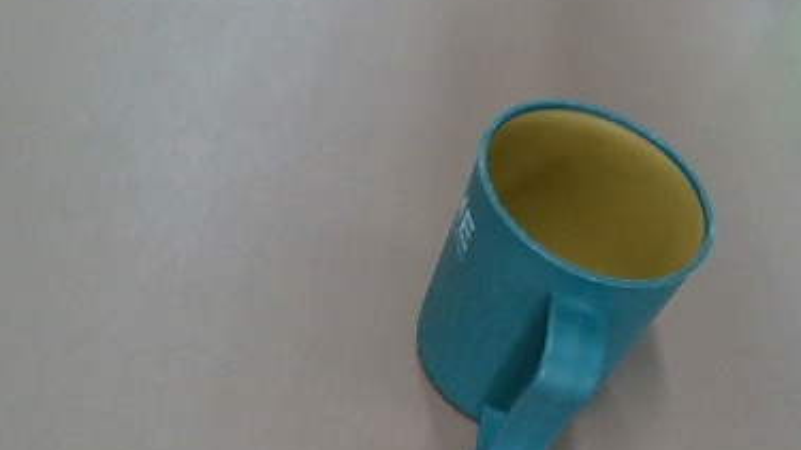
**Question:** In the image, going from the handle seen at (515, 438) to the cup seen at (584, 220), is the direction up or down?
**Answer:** up

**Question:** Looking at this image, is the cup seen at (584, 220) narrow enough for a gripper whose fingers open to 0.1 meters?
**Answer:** yes

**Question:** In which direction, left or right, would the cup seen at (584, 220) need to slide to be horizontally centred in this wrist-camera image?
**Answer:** left

